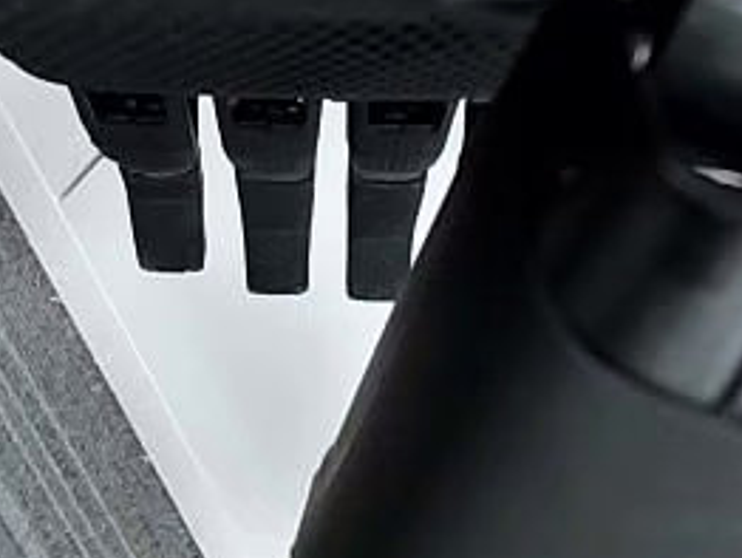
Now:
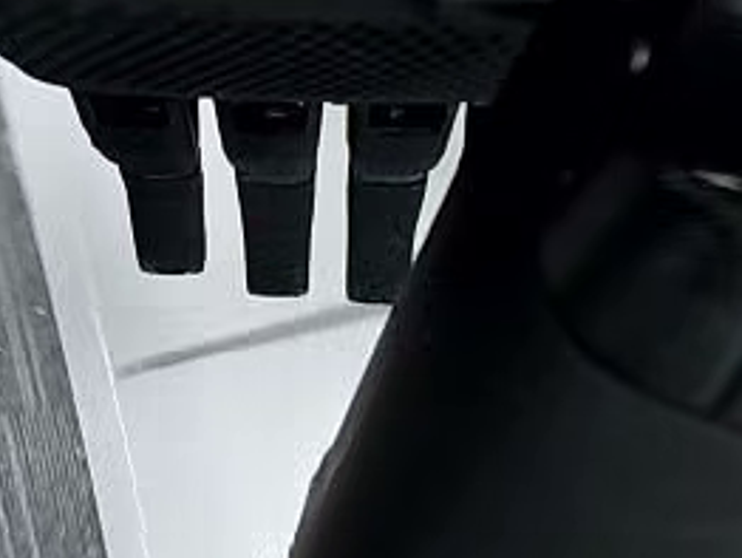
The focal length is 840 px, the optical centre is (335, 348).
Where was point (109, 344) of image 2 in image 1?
[46, 170]
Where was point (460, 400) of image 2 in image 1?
on the gripper
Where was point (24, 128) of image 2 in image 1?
out of view
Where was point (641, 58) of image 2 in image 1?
on the gripper
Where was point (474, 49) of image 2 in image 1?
on the gripper
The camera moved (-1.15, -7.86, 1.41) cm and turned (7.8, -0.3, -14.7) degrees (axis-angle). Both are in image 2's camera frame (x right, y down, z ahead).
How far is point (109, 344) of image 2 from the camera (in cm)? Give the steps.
Match in image 1: (46, 170)
Lens distortion: small
Corrected for the turn = (46, 170) rotated by (-7.8, 0.3, 14.7) degrees = (97, 221)
Parallax in y = 221 - 344 = -123 px
Pixels from centre = 221 - 348 = -127 px
Depth = (focal length * move down - pixels from centre * move ahead) / parallax = (840 * (-7.86) - (-127) * 1.41) / (-123) = (-6602.4 - (-179.07)) / (-123) = -6423.33 / (-123) = 52.2 cm
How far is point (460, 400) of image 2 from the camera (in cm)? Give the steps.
Match in image 1: it moves with the camera, so can't triangulate
Depth by eye ≈ 4.7 cm
